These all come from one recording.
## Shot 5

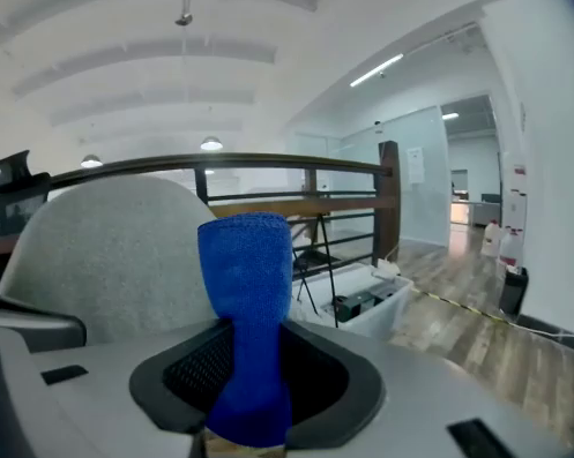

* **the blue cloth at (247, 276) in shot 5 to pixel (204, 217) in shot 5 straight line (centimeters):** 13
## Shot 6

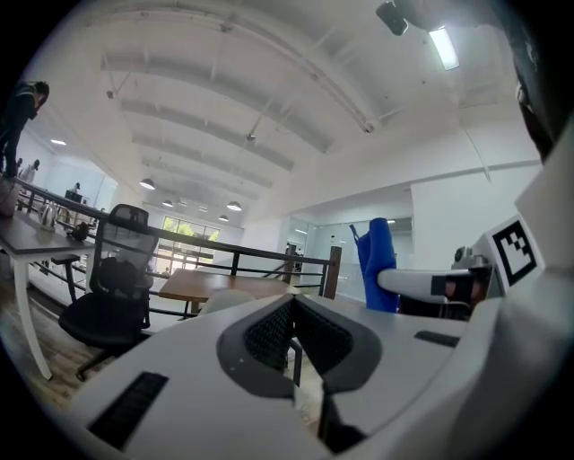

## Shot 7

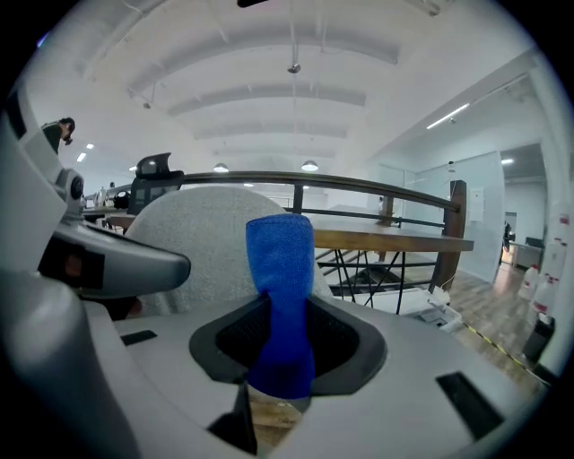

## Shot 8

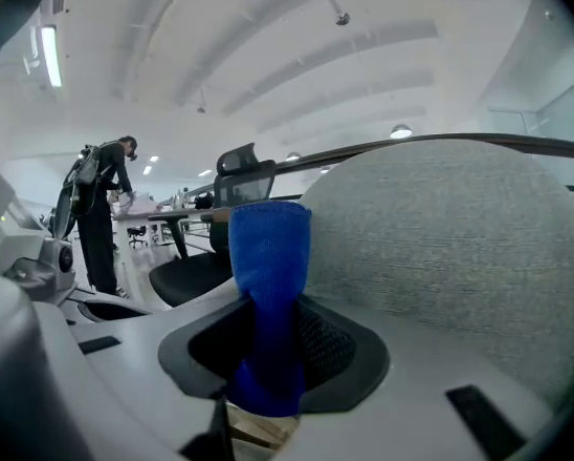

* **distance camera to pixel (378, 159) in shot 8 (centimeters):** 13
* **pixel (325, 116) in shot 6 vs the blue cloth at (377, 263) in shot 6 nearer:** blue cloth at (377, 263) in shot 6
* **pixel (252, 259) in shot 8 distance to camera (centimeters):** 10
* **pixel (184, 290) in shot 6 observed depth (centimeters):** 57
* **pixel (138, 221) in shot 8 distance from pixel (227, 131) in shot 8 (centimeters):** 486
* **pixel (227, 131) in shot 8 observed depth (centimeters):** 431
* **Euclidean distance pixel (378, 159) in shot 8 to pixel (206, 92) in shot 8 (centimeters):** 451
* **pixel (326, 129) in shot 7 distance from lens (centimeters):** 366
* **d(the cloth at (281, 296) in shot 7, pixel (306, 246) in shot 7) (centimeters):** 4
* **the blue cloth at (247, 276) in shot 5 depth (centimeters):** 10
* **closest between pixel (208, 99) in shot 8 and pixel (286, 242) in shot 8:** pixel (286, 242) in shot 8
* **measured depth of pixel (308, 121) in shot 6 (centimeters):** 234
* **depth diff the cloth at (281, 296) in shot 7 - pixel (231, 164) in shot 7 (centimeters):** -560
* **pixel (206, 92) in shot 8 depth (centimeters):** 268
